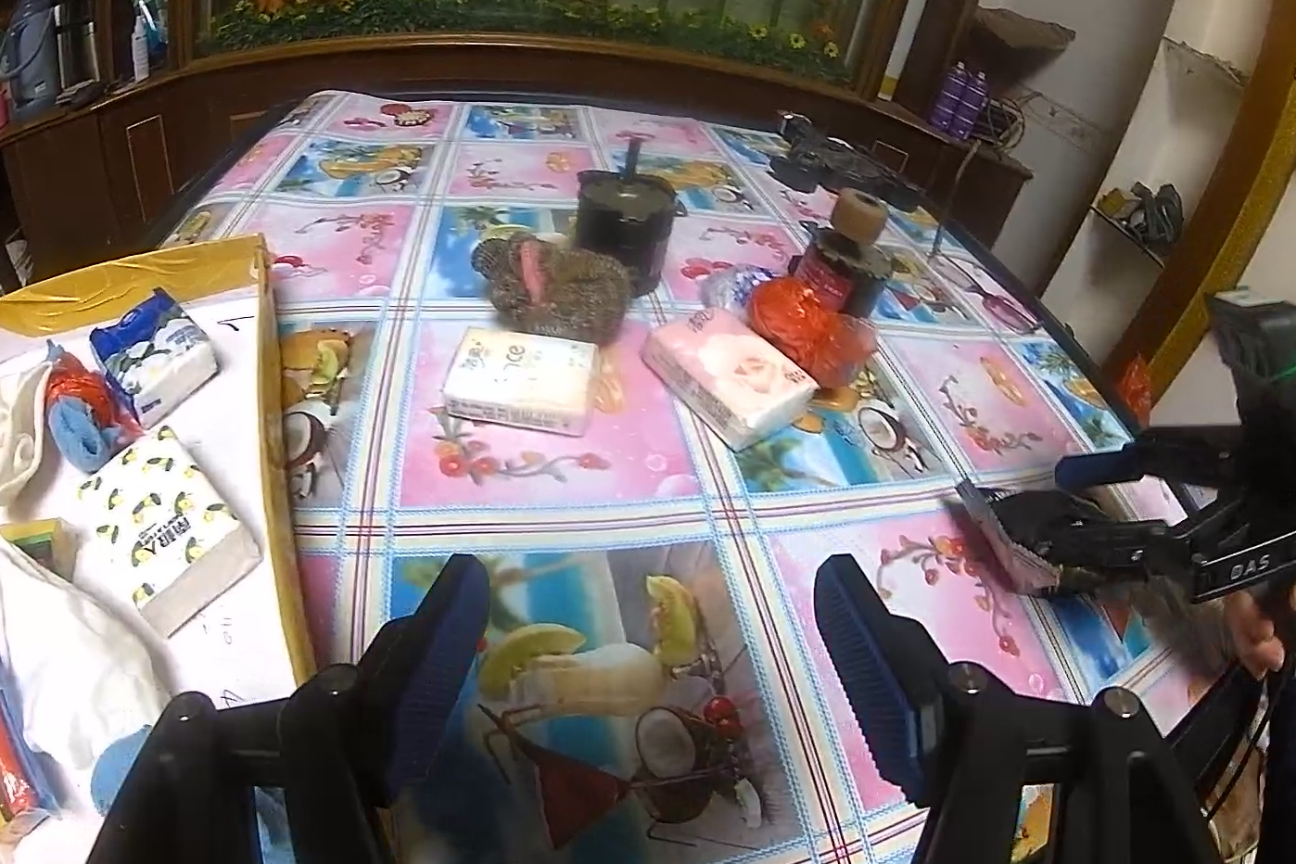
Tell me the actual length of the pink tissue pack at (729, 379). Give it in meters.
0.078m

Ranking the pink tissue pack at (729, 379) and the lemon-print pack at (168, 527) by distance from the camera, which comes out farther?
the pink tissue pack

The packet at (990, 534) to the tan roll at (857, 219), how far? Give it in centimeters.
19.1cm

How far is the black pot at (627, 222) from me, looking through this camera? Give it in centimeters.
30.6cm

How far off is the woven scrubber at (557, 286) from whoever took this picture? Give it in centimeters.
27.8cm

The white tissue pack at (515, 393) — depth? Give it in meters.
0.246m

